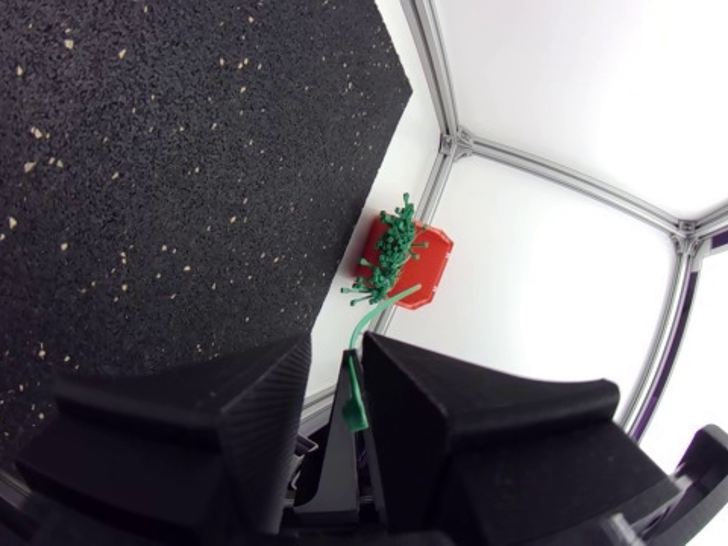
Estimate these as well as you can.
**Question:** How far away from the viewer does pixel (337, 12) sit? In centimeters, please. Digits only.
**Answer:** 27.5

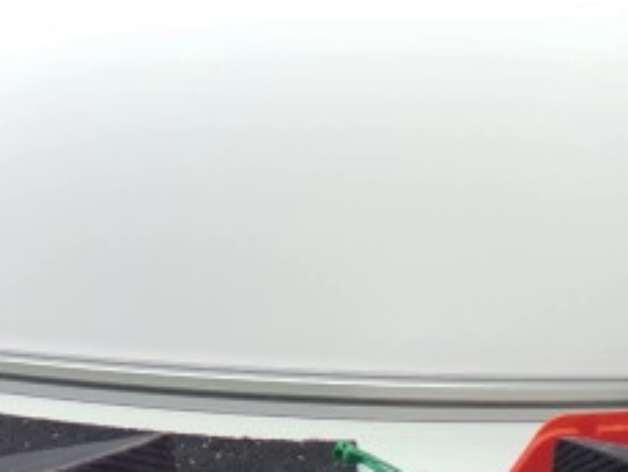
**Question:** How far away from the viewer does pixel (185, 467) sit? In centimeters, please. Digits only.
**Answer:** 46.0

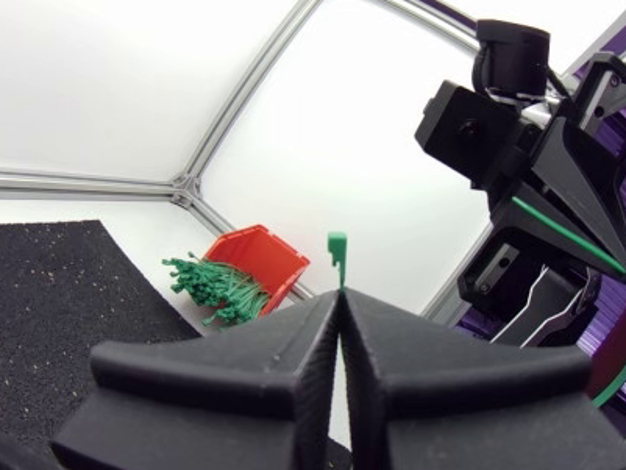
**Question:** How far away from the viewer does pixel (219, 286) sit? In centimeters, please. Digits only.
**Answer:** 52.3

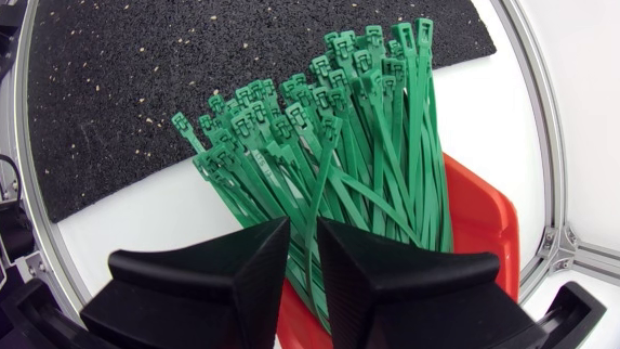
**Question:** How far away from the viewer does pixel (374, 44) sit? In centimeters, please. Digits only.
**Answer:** 10.5

